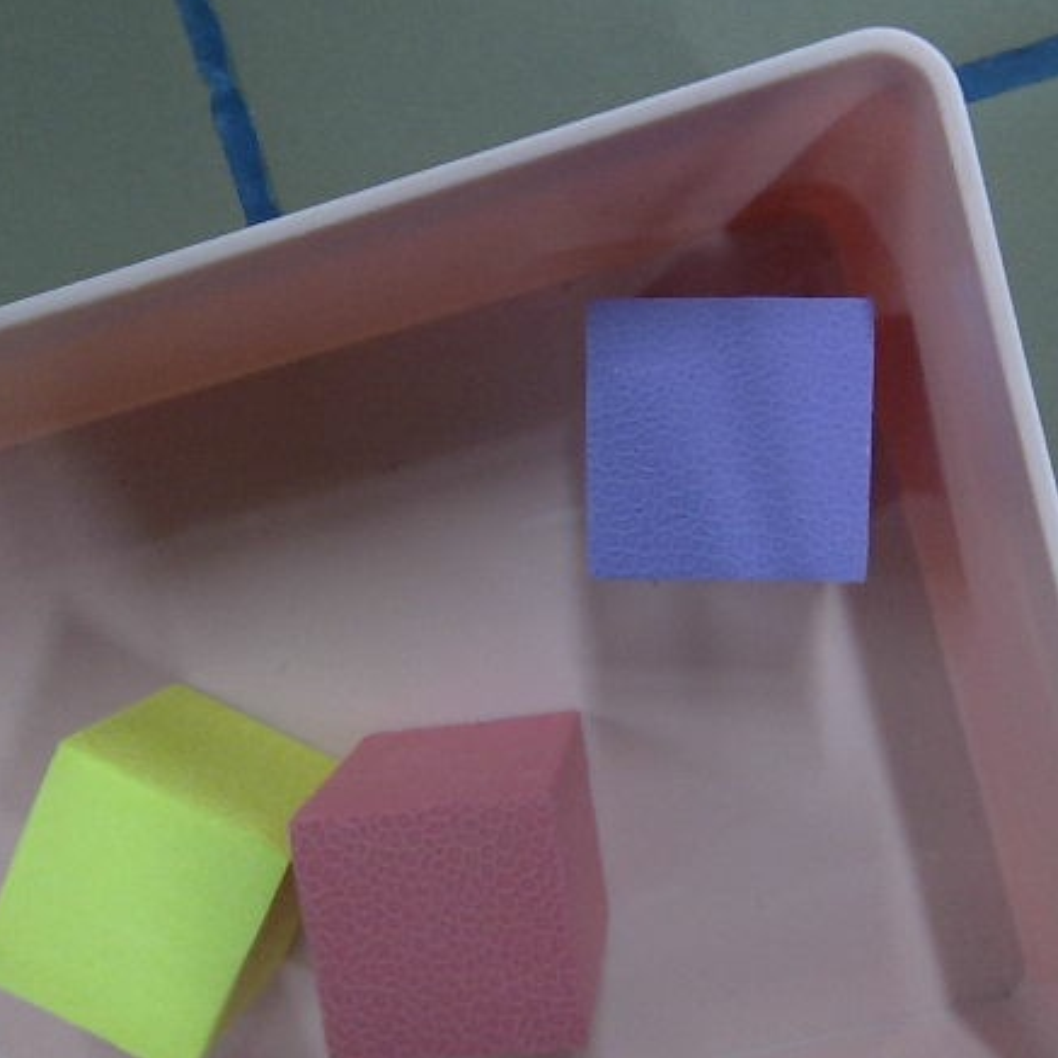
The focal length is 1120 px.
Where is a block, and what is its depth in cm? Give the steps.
Location: (146, 916)
Edges: (33, 810), (292, 937)
Size in the image = sqrt((292 - 33)**2 + (937 - 810)**2) = 288 px
Actual size ~ 7.1 cm
Distance = focal length * actual size / size in the image = 1120 * 7.1 / 288 = 27.6 cm
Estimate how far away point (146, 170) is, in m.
0.31
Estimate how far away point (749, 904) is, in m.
0.31
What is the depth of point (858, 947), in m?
0.31
